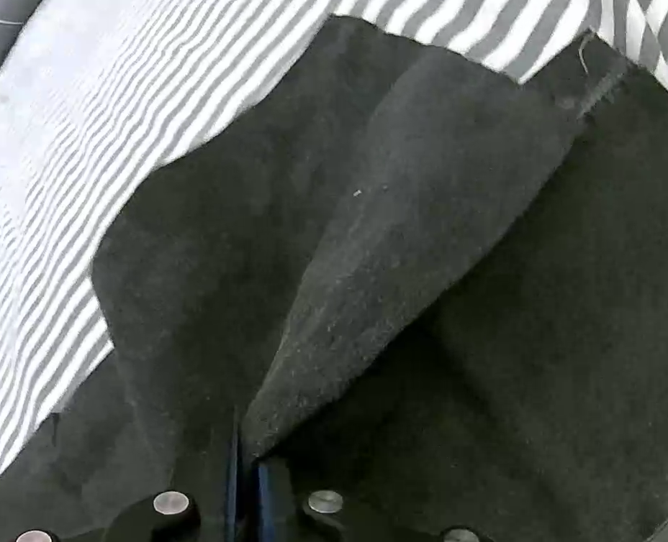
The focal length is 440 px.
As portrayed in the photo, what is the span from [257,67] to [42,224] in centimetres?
23.2

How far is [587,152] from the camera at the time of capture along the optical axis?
0.13 m

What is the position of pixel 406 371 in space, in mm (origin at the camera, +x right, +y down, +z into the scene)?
(25, 32, 143)

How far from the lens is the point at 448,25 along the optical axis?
0.554 feet

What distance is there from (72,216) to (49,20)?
50.7 cm

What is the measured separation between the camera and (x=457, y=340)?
13.7 cm

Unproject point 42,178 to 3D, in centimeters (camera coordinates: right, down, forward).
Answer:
(-26.3, -9.1, 33.9)

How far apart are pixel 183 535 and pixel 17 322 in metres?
0.33

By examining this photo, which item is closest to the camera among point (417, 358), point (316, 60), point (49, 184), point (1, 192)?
point (417, 358)

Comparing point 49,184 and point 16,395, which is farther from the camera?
point 49,184

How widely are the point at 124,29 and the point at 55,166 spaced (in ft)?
0.47

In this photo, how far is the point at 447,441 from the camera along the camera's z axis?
0.13m

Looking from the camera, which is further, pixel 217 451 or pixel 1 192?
pixel 1 192

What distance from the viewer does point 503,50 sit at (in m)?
0.15

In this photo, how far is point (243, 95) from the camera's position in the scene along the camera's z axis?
22.0 cm

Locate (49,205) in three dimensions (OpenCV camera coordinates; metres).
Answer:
(-0.235, -0.060, 0.315)

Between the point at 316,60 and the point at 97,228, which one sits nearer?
the point at 316,60

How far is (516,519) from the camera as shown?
0.383 ft

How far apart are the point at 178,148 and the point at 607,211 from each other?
21.5 centimetres

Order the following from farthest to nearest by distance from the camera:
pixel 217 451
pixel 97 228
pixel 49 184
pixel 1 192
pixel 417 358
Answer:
pixel 1 192
pixel 49 184
pixel 97 228
pixel 417 358
pixel 217 451

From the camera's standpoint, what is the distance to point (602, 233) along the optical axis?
123 mm

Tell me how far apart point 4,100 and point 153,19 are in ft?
1.42

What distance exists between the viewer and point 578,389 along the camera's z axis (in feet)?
0.39
